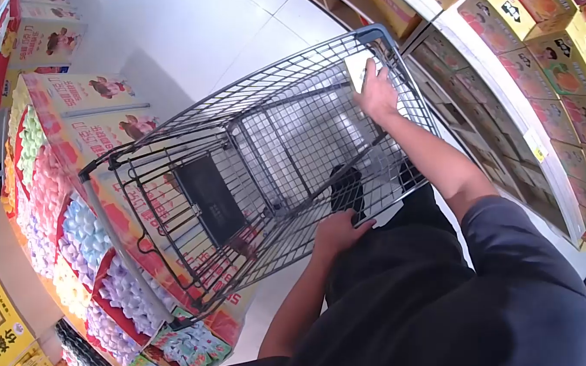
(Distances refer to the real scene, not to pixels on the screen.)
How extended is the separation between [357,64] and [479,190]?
1.351ft

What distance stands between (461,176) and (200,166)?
2.304ft

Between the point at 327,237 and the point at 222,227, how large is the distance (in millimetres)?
379

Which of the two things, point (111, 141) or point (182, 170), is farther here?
point (111, 141)

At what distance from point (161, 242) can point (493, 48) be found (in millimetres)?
1192

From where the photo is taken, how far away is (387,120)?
476 millimetres

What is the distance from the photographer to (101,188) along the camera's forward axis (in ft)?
2.737

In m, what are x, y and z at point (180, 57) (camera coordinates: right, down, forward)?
(-0.679, -0.728, 1.346)

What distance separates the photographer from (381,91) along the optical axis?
20.36 inches

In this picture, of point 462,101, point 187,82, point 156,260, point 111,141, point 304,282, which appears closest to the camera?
point 304,282

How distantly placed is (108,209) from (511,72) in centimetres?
128.0

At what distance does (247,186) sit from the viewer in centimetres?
93.5

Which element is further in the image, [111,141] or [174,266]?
[111,141]

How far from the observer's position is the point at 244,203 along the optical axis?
35.16 inches

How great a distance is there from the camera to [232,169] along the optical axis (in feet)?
2.956

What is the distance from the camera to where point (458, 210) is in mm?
326

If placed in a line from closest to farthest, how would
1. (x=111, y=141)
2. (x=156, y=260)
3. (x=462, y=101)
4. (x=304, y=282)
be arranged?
1. (x=304, y=282)
2. (x=462, y=101)
3. (x=156, y=260)
4. (x=111, y=141)

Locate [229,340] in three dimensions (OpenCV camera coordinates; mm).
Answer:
(-234, 553, 799)

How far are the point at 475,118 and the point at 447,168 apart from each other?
0.573 m

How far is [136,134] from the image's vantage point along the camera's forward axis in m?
1.208

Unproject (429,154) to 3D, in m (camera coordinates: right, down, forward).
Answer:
(0.214, -0.043, 0.377)

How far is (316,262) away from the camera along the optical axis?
50.9cm

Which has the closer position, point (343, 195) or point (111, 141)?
point (343, 195)
